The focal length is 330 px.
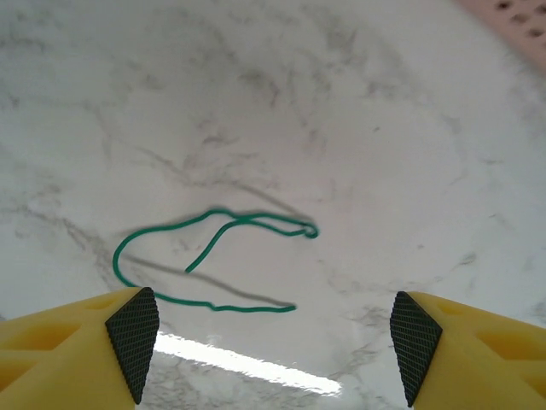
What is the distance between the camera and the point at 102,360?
6.8cm

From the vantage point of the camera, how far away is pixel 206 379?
197mm

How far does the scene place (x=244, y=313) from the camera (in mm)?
199

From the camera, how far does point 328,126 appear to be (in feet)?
0.663

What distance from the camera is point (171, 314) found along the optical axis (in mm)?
189

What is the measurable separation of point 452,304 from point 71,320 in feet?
0.294

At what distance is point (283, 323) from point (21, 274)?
14.5 centimetres

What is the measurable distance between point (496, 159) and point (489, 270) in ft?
0.267

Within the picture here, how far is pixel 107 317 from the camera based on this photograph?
0.240 feet

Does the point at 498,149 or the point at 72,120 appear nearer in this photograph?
the point at 72,120

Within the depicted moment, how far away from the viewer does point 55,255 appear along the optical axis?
0.561 ft

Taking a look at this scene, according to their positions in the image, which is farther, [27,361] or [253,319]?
[253,319]

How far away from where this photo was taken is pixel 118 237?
0.584ft

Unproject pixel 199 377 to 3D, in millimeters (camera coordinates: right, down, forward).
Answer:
(-43, 102, 196)

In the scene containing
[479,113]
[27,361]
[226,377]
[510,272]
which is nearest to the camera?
[27,361]

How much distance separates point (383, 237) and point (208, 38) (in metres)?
0.160

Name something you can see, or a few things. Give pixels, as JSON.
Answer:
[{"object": "green cable", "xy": [203, 254]}]

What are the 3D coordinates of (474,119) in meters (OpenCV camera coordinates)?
(0.141, -0.059, 0.228)
